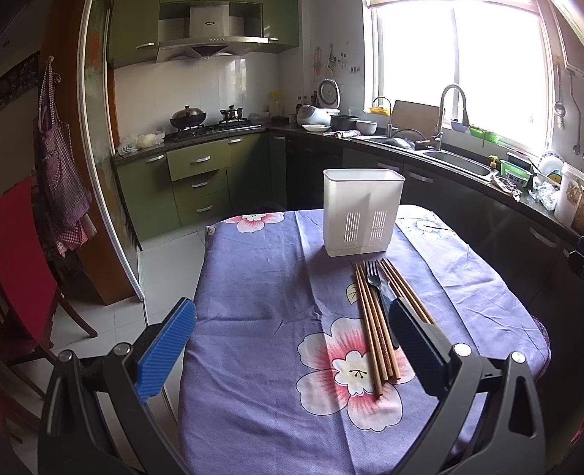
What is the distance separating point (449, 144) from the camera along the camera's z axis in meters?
1.134

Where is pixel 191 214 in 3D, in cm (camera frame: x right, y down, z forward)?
(-82.9, -18.8, 180.9)

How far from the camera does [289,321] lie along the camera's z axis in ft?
1.062

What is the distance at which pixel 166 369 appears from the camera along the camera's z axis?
75 mm

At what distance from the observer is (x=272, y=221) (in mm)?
576

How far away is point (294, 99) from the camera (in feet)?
6.821

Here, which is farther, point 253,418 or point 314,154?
point 314,154

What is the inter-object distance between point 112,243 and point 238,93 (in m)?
1.868

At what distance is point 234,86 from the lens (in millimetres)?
1956

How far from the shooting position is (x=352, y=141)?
115.2 cm

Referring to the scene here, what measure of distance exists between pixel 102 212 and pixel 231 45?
5.455 ft

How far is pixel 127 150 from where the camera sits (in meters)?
1.404

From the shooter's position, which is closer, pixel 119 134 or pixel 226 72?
pixel 119 134

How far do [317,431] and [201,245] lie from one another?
173.3 centimetres

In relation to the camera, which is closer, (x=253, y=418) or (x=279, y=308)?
(x=253, y=418)

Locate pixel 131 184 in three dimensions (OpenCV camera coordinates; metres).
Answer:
(-1.182, -0.385, 1.392)

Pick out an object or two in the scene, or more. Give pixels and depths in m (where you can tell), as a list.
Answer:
- black fork (374, 281): 0.378 m
- stove (214, 127): 1.832 m
- red chair (16, 260)
- white slotted utensil holder (363, 213): 0.398 m
- table (256, 291): 0.376 m

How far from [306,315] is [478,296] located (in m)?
0.327
